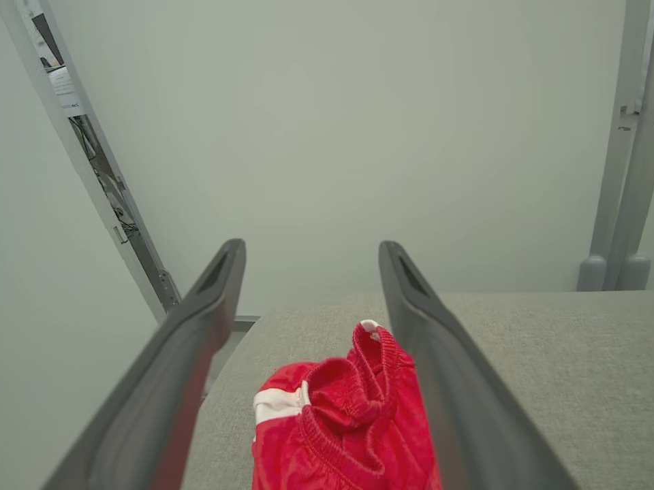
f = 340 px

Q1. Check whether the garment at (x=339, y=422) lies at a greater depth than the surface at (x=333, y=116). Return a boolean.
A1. false

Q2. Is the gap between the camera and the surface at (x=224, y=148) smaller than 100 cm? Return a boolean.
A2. true

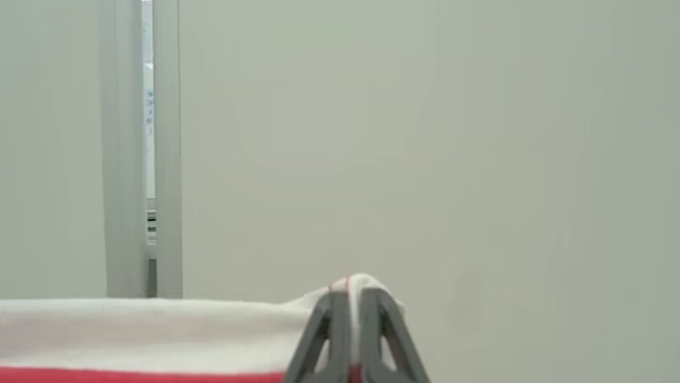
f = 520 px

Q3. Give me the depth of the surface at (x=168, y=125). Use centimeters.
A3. Seen from the camera, the surface at (x=168, y=125) lies at a depth of 52.3 cm.

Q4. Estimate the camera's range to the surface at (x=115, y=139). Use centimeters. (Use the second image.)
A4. Measured from the camera, the surface at (x=115, y=139) is 52.8 cm away.

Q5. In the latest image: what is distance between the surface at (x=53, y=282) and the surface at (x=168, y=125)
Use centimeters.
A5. A string stretched from the surface at (x=53, y=282) to the surface at (x=168, y=125) would measure 20.7 cm.

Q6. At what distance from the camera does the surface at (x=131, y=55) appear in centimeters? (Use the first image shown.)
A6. The photo places the surface at (x=131, y=55) at a depth of 62.3 cm.

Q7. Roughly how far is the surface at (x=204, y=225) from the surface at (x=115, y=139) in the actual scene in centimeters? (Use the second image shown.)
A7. Straight-line distance, the surface at (x=204, y=225) to the surface at (x=115, y=139): 12.6 cm.

